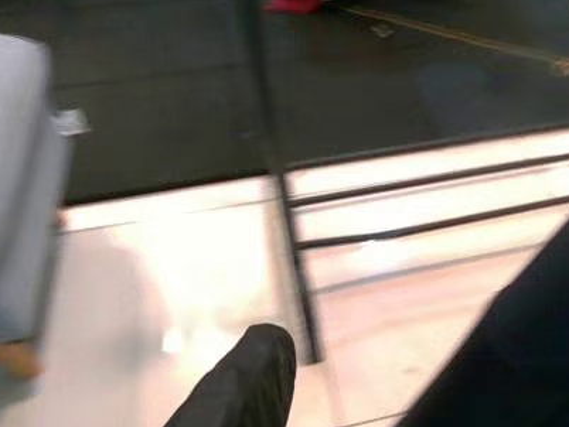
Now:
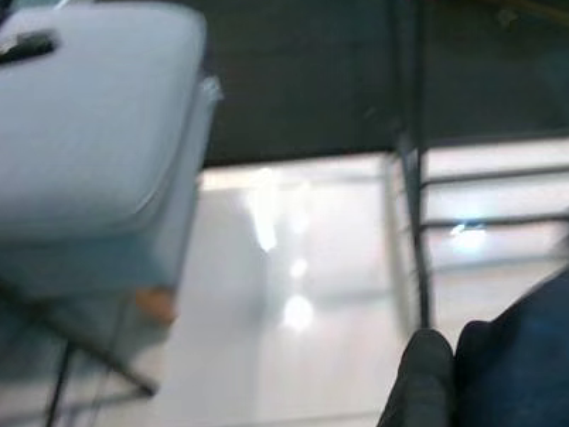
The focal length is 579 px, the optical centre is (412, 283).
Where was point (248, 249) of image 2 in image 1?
[119, 288]
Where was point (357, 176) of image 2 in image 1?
[237, 201]
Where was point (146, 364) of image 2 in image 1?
[9, 424]
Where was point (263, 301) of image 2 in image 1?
[139, 341]
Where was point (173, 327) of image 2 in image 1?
[40, 380]
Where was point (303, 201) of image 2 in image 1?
[180, 232]
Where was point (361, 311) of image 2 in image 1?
hidden
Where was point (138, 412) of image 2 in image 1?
out of view
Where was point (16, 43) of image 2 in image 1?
out of view
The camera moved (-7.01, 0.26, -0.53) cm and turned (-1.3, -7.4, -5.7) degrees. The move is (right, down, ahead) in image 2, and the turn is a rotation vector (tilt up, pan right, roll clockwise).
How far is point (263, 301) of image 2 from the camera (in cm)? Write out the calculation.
In image 1: (139, 341)
Lens distortion: small
Corrected for the turn = (139, 341) rotated by (1.3, 7.4, 5.7) degrees = (222, 303)
Shift in x = 222 - 263 = -41 px
Pixels from centre = 222 - 412 = -190 px
Depth = (focal length * move right - pixels from centre * move ahead) / shift = (579 * (-7.01) - (-190) * (-0.53)) / (-41) = (-4058.79 - 100.7) / (-41) = -4159.49 / (-41) = 101.5 cm
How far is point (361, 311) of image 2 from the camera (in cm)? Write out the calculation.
In image 1: hidden, so can't triangulate
Depth ~ 99.7 cm
